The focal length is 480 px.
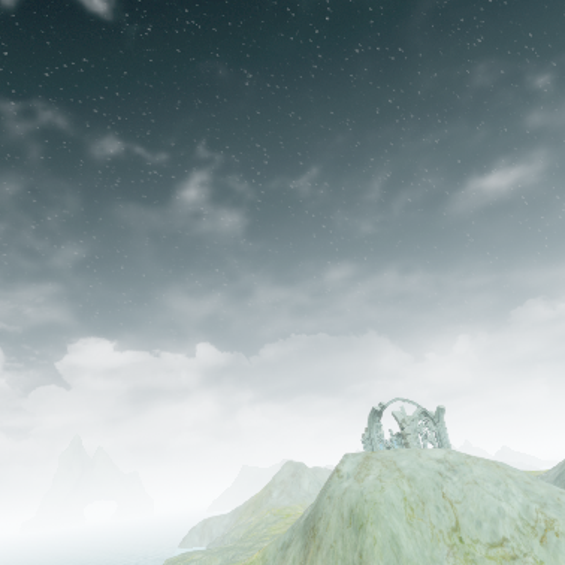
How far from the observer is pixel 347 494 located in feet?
90.1

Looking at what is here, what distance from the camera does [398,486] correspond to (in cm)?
2652

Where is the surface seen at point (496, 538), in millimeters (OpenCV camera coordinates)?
(10456, 12974, 24082)

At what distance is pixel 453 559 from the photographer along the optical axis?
77.1ft

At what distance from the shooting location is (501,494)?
25.7 metres

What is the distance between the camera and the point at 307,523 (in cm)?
2963

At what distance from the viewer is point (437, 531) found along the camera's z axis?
81.2 ft

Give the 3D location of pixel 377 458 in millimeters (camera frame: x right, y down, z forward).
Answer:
(5664, 11165, 29649)

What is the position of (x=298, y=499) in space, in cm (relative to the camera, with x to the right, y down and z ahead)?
(206, 3457, 7224)

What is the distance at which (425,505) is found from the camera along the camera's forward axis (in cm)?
2569

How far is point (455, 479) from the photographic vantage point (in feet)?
88.0

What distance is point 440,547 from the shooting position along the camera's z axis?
24.1 metres
